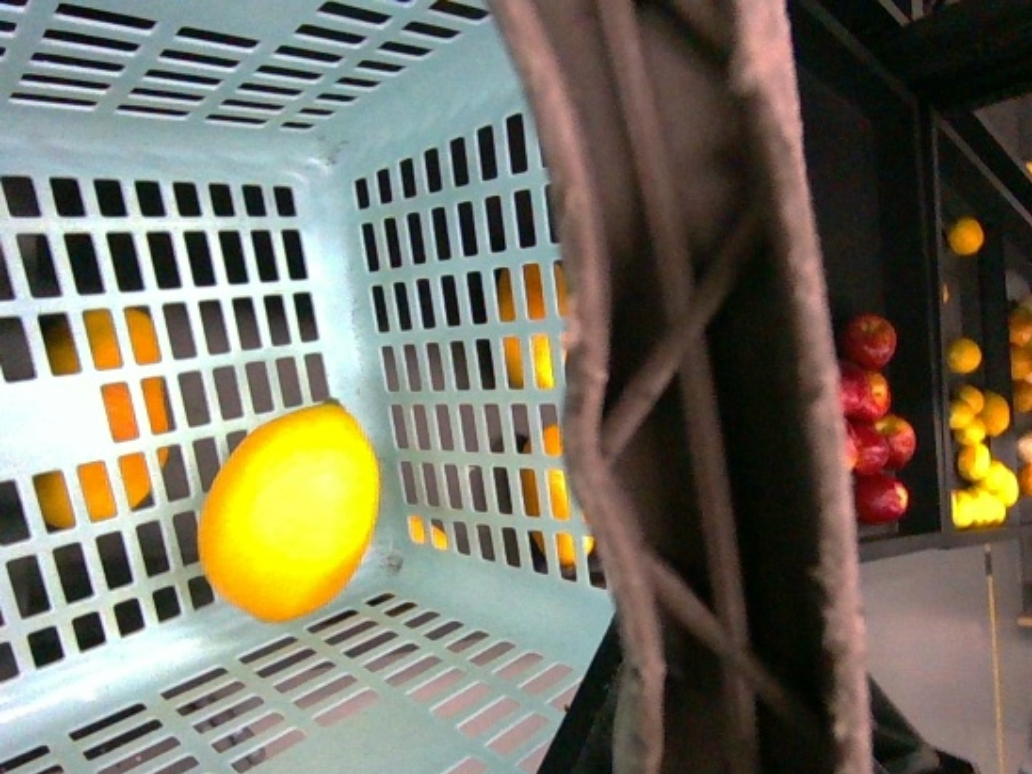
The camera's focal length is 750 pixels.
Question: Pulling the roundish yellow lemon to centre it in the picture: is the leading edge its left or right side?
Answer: right

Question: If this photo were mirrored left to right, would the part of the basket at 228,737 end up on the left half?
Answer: no

